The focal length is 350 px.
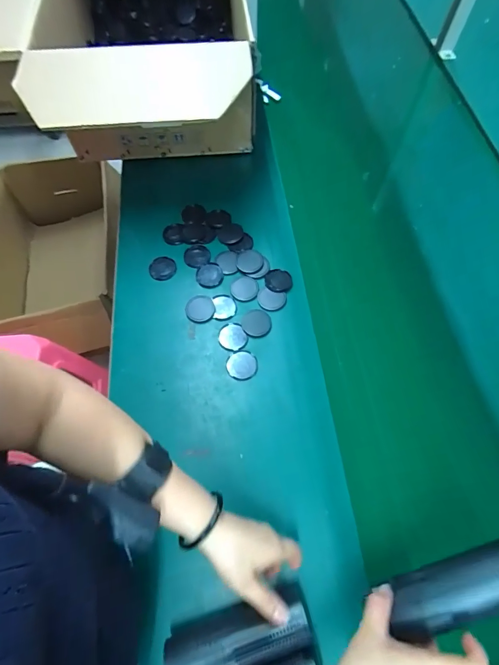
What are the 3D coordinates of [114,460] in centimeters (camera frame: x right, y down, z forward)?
(-12.5, 11.8, 32.0)

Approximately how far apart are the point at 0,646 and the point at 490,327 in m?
1.838

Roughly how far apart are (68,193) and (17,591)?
1.534 meters

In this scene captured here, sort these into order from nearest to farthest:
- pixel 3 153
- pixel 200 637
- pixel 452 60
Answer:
pixel 200 637, pixel 452 60, pixel 3 153

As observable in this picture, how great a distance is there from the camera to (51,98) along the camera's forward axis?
682mm

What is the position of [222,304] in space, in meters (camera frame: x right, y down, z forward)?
(-0.049, -0.051, 0.619)

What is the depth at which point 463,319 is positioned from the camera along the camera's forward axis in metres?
1.608

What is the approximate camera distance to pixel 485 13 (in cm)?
109.9

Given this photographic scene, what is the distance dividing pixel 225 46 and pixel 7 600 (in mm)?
748

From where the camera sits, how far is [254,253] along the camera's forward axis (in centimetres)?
66.1

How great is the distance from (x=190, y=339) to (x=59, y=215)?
1.222 m

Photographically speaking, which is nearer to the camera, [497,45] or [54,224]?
[497,45]

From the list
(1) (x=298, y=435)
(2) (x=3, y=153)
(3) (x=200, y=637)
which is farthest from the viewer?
(2) (x=3, y=153)

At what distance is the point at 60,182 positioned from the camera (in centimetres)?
135.3

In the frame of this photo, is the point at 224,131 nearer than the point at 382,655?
No

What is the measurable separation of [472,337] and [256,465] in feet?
4.747

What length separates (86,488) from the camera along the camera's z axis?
286mm

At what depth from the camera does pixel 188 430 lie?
1.717ft

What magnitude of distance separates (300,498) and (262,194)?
2.209 feet

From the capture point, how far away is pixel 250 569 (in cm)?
35.1

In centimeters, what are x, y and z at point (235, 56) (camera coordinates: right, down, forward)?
(-2.3, -47.6, 59.6)

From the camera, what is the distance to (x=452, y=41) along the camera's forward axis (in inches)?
38.83

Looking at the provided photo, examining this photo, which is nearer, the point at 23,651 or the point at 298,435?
the point at 23,651
